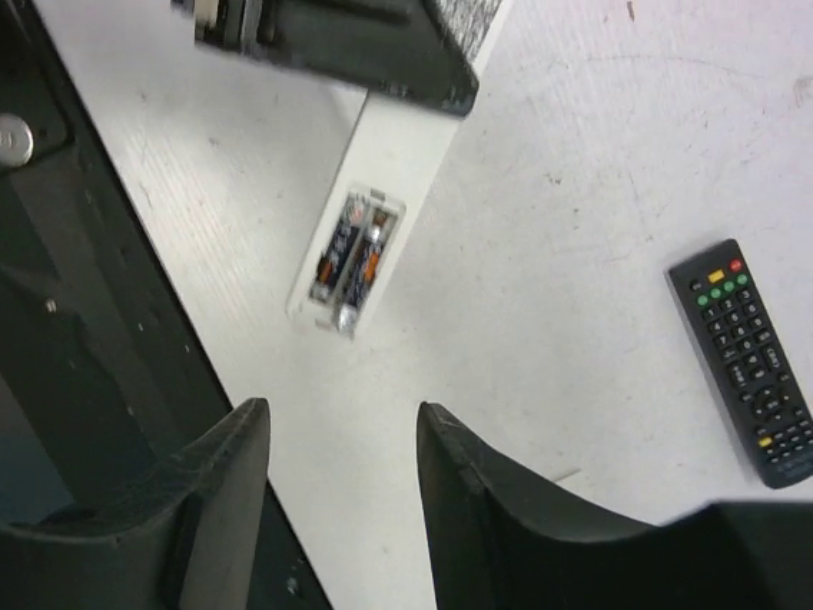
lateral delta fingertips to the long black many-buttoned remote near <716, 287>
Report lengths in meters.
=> Right 0.251 m.
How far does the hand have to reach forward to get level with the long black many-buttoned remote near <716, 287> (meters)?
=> 0.192 m.
